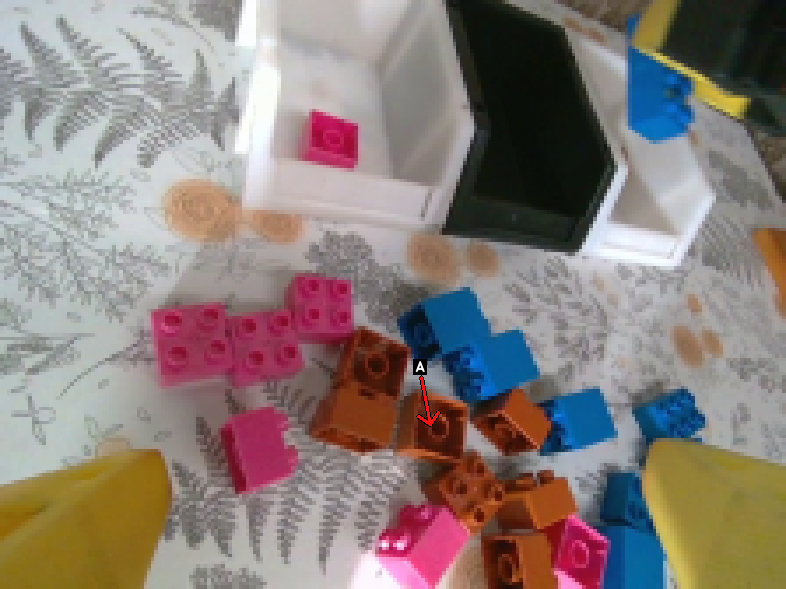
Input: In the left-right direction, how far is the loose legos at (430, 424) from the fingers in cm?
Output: 1.6 cm right
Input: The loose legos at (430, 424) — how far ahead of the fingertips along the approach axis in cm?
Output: Around 13.3 cm
